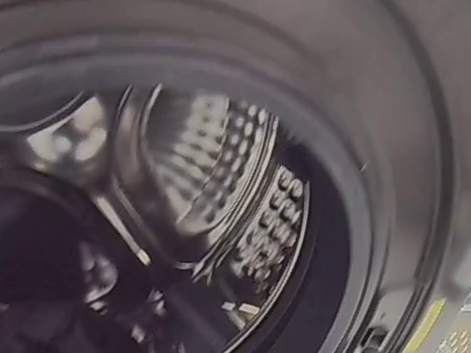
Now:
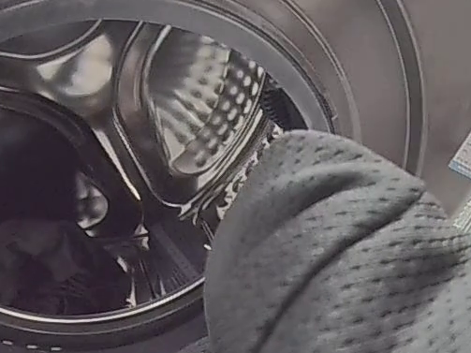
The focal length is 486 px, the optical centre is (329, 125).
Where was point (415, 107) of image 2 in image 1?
[445, 142]
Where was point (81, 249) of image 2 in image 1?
[95, 329]
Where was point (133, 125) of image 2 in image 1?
[134, 187]
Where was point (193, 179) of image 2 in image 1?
[203, 236]
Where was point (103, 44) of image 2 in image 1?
[95, 107]
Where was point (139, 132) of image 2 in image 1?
[142, 193]
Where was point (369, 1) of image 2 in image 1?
[387, 36]
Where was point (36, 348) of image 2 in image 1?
out of view
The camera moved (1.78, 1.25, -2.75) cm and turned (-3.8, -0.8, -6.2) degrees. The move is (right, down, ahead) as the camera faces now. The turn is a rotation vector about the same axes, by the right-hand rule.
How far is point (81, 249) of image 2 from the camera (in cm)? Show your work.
In image 1: (95, 329)
Lens distortion: too large to triangulate
Depth ~ 43.9 cm
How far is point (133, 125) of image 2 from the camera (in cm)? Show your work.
In image 1: (134, 187)
Lens distortion: too large to triangulate
Depth ~ 55.4 cm
